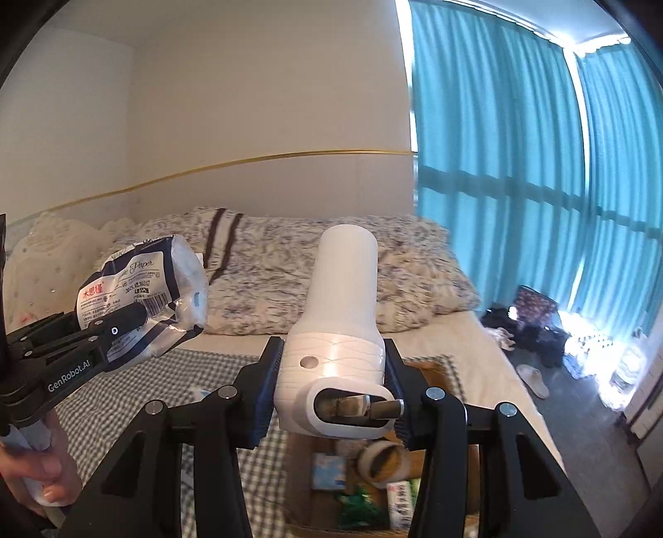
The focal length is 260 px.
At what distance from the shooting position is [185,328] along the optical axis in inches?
6.95

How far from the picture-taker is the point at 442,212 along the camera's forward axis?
4.729ft

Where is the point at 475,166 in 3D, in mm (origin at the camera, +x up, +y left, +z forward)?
(685, -889, 1289)

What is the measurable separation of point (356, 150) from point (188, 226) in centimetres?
96.3

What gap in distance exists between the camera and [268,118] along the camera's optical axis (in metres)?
1.250

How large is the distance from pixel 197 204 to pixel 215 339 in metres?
1.082

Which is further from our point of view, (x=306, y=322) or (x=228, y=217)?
(x=228, y=217)

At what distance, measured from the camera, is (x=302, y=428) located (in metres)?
0.077

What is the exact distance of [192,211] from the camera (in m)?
1.123

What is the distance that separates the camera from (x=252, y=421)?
0.064m

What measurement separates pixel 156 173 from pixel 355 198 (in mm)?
1421

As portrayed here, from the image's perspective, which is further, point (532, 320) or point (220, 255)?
point (532, 320)

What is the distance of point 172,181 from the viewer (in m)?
1.404

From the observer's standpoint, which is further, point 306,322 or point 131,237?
point 131,237

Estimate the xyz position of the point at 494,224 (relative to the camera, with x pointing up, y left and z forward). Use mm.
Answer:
(349, -1067, 1407)

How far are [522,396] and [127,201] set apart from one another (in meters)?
2.422

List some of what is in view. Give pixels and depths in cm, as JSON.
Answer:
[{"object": "open brown cardboard box", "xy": [434, 375], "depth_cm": 38.2}, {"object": "white plastic bottle-shaped appliance", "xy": [339, 331], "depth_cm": 9.3}, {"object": "floral duvet", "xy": [290, 269], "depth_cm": 100.1}]

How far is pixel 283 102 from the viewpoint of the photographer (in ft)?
3.969
